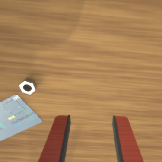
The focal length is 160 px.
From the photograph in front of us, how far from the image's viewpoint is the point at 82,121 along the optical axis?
223 mm

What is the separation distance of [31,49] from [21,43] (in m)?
0.012

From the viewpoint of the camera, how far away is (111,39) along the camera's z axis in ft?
0.535

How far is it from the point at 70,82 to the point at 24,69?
55 millimetres

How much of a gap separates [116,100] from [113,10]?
0.354ft

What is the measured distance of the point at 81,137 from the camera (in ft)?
0.785

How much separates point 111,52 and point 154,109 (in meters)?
0.100

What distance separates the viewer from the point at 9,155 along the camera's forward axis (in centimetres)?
27.0

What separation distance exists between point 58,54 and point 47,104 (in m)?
0.072

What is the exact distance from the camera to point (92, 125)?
22.6cm

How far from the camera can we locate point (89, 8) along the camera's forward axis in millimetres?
150

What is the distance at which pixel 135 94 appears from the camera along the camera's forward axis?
0.195 meters

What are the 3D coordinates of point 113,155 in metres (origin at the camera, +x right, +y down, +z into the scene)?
(0.053, 0.121, 0.258)

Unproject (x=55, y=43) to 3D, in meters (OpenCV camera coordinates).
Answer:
(-0.027, -0.039, 0.169)

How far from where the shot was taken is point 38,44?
170 millimetres

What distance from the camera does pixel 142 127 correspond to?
0.224 m

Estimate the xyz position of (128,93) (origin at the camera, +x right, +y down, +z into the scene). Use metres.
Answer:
(0.059, 0.016, 0.195)
